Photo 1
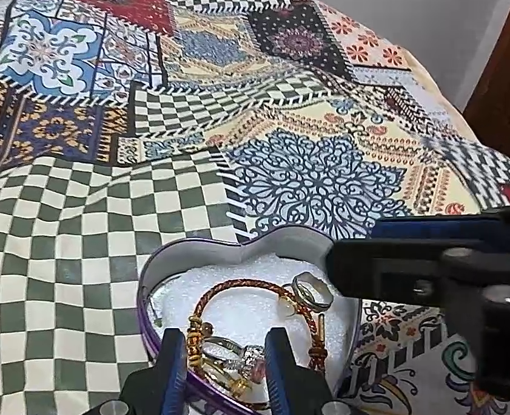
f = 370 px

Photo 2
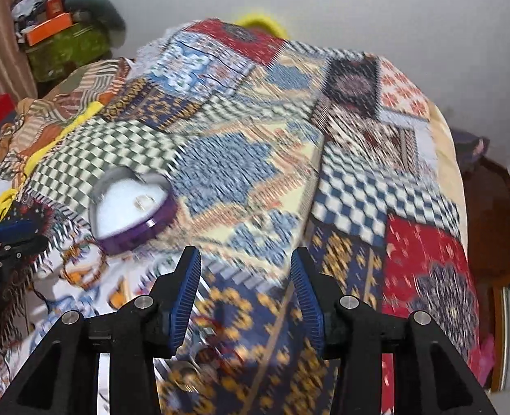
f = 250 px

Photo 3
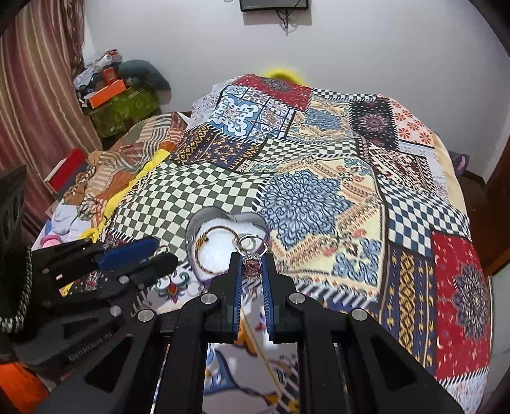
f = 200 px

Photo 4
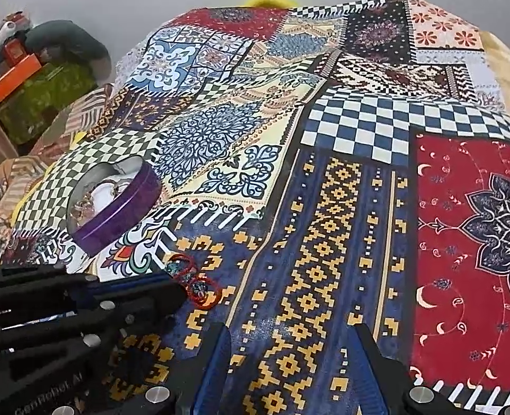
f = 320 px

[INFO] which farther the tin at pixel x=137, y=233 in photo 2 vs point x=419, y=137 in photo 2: point x=419, y=137 in photo 2
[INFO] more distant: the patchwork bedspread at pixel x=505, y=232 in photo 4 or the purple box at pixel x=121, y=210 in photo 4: the purple box
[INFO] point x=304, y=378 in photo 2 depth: 15 cm
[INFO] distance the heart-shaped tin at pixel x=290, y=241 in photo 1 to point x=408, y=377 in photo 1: 9 cm
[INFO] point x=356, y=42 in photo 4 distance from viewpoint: 58 cm
